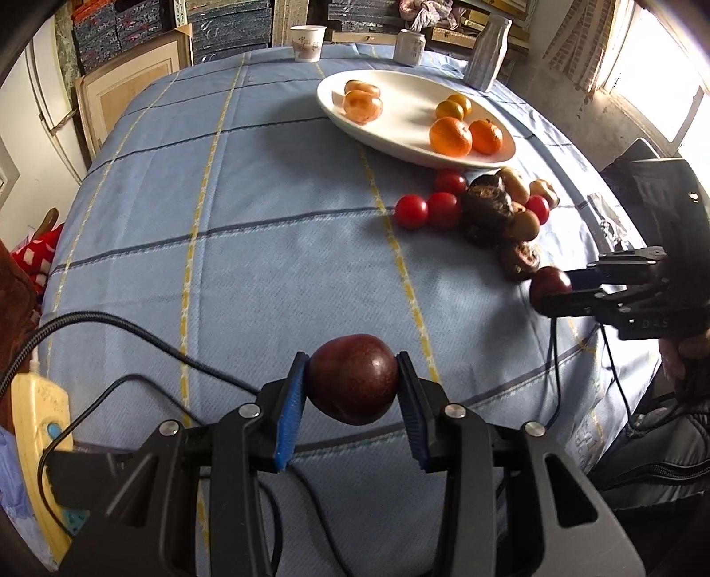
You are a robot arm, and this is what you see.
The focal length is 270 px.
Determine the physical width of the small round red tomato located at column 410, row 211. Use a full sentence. The small round red tomato located at column 410, row 211 has a width of 0.026m.
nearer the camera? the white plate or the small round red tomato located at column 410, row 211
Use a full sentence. Of the two, the white plate and the small round red tomato located at column 410, row 211, the one nearest the camera is the small round red tomato.
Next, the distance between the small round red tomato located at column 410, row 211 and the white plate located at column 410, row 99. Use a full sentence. The distance separating the small round red tomato located at column 410, row 211 and the white plate located at column 410, row 99 is roughly 0.262m.
